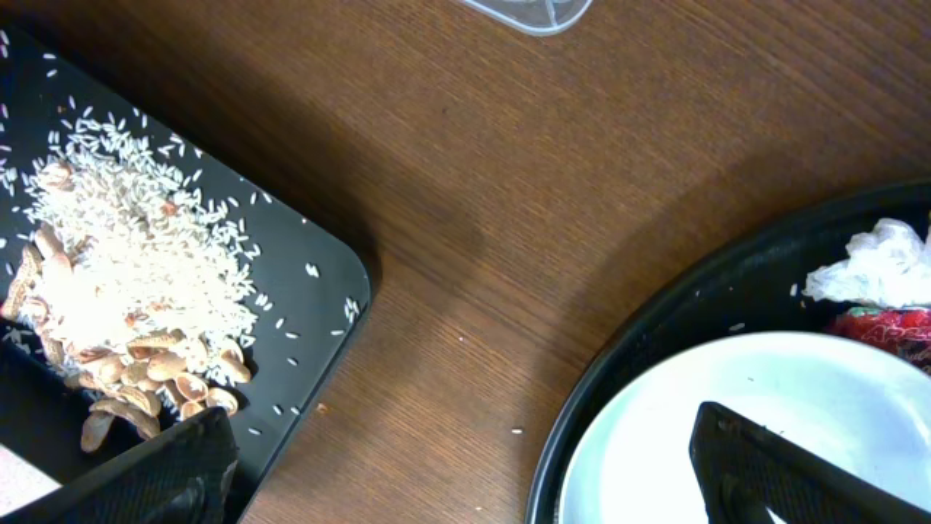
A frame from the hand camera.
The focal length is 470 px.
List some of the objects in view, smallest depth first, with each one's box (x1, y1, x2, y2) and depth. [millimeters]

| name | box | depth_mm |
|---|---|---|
| crumpled white tissue | [803, 218, 931, 309] | 188 |
| red plastic wrapper | [828, 307, 931, 374] | 200 |
| black round tray | [525, 180, 931, 524] | 214 |
| white plate | [559, 332, 931, 524] | 215 |
| black rectangular tray | [0, 25, 372, 521] | 243 |
| peanut shell | [80, 412, 113, 453] | 252 |
| peanut shell | [147, 352, 186, 381] | 253 |
| peanut shell | [218, 351, 252, 383] | 253 |
| peanut shell | [175, 373, 208, 402] | 256 |
| peanut shell | [90, 399, 160, 438] | 260 |

